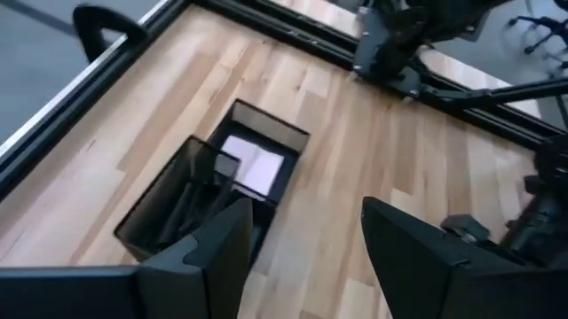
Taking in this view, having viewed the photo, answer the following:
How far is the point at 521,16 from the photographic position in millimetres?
2850

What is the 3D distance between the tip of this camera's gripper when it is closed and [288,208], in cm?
25.3

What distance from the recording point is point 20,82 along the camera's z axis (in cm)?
131.9

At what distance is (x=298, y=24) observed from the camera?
53.4 centimetres

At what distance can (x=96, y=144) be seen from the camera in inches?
13.33

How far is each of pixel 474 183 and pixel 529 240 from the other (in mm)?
140

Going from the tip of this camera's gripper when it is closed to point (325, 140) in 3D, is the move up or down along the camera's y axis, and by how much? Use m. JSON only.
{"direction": "up", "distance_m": 0.051}

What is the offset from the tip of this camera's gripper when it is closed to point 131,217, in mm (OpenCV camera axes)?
(-127, 23, 107)

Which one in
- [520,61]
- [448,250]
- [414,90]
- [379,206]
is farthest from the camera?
[520,61]

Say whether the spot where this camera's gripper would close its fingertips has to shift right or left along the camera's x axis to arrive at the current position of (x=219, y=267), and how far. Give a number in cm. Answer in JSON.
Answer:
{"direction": "left", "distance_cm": 2.5}

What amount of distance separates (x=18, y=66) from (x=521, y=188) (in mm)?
1957

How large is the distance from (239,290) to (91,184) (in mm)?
307

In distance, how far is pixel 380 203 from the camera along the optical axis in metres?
0.096

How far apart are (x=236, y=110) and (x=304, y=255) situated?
0.200 m

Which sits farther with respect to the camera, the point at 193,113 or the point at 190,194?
the point at 193,113

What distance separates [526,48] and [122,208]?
3.423 m

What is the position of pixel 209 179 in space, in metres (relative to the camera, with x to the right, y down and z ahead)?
(-0.082, 0.019, 0.311)

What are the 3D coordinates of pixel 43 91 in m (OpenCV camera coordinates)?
(-1.133, -0.329, 1.326)

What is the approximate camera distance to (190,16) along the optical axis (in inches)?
19.34

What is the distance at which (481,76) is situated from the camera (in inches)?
24.38

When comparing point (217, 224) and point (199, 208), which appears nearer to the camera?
point (217, 224)

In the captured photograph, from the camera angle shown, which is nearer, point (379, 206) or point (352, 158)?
point (379, 206)

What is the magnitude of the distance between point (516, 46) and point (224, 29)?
3.084m

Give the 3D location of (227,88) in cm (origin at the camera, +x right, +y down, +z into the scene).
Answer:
(-8.8, -11.1, 43.2)

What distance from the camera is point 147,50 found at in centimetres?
42.9

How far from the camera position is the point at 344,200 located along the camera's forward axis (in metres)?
0.385

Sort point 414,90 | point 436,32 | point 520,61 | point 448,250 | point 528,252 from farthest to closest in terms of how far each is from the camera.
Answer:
point 520,61
point 414,90
point 436,32
point 528,252
point 448,250
